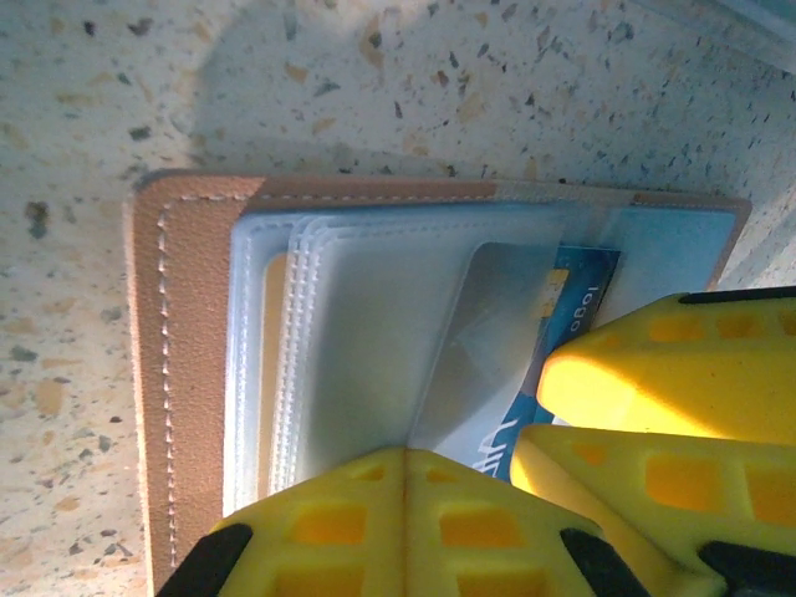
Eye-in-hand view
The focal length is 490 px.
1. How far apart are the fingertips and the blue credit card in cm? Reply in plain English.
The Euclidean distance from the gripper fingertips to the blue credit card is 5.5 cm.
